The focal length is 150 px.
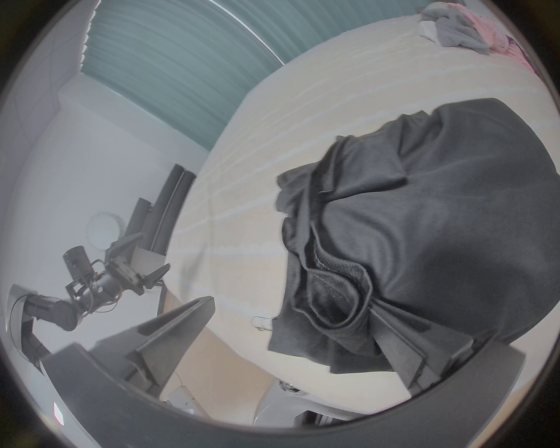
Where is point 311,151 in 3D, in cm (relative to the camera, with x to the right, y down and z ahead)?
(4.6, -10.5, 20.1)

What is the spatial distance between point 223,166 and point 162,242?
5.675 ft

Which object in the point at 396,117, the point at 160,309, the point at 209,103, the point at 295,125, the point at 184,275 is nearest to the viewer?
the point at 396,117

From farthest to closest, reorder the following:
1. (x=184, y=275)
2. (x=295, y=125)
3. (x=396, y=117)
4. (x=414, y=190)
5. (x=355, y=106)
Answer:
(x=184, y=275), (x=295, y=125), (x=355, y=106), (x=396, y=117), (x=414, y=190)

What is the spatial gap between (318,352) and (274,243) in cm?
12.2

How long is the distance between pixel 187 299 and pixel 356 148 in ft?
1.258

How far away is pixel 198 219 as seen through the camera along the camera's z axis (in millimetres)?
401

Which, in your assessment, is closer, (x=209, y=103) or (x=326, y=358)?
(x=326, y=358)

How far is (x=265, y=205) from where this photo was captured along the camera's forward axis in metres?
0.220

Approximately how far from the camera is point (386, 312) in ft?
0.203

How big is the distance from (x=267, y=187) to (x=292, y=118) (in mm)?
178

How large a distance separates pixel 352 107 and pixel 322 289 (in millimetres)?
251

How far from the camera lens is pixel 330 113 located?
0.678ft

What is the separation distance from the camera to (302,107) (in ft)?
0.901

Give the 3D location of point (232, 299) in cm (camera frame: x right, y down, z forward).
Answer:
(-6.3, 10.2, 18.7)

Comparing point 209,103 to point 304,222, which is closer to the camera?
point 304,222

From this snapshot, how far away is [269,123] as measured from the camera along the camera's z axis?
345 mm

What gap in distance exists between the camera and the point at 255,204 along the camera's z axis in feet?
0.781

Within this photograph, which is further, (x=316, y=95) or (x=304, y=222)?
(x=316, y=95)

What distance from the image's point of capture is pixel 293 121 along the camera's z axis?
0.889ft

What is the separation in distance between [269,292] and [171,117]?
2.591 metres

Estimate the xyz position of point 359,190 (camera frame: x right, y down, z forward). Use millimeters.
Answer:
(62, -26, 108)

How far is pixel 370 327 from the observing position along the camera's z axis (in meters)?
0.069
